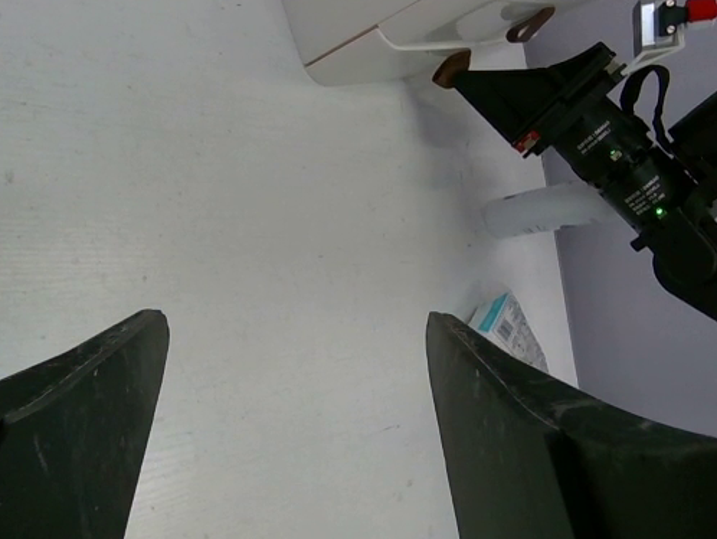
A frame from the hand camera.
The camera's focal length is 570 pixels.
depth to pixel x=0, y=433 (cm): 7.1
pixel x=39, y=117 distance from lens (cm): 28.9
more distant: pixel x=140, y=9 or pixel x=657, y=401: pixel x=657, y=401
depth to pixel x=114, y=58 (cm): 32.4
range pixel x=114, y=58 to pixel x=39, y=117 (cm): 6.2
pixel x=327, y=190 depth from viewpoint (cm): 44.0
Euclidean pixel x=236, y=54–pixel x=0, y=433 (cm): 36.7
